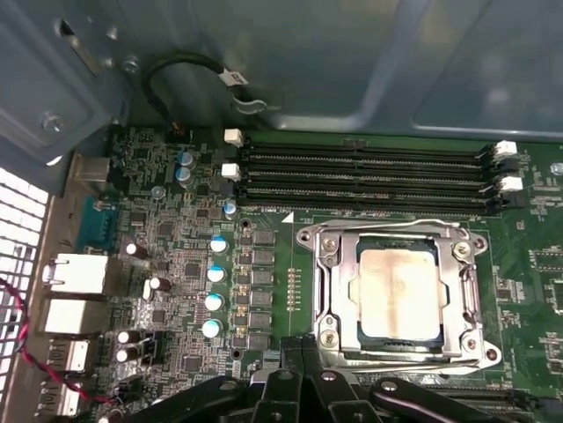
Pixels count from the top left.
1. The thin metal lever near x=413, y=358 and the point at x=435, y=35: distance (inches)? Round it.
6 in.
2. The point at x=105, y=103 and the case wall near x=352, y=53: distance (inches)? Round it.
4 in.
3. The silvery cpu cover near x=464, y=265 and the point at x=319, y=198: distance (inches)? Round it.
3 in.
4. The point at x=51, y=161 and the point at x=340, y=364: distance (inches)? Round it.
6 in.
